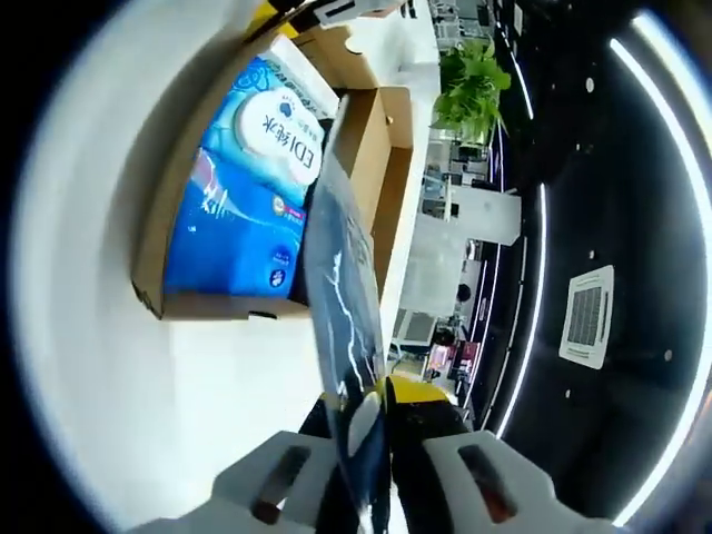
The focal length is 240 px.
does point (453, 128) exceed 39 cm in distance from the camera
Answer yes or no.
Yes.
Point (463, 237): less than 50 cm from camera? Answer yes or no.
No.
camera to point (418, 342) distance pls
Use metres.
Roughly 2.447 m.
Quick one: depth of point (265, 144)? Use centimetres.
Roughly 14.8 cm.
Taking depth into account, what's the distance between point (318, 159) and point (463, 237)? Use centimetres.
Roughly 102.6 cm.
